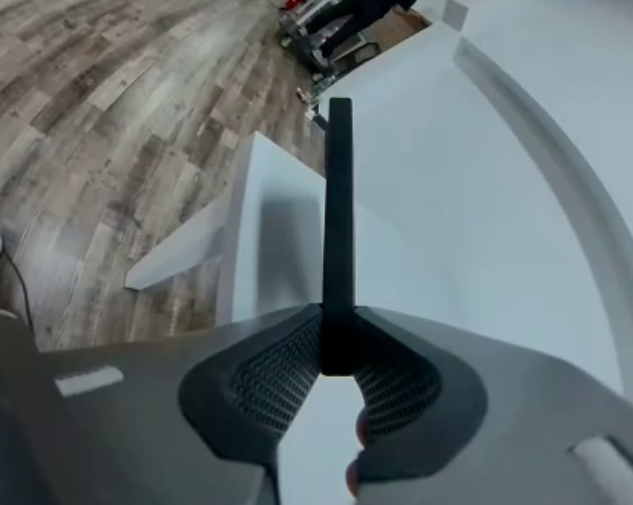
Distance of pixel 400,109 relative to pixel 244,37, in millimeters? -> 1433 mm
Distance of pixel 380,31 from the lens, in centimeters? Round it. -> 195 cm
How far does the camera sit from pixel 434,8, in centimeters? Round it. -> 136 cm
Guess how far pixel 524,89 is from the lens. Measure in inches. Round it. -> 27 in
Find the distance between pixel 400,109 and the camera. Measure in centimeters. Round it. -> 144 cm
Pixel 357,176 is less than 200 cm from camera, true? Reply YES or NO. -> YES
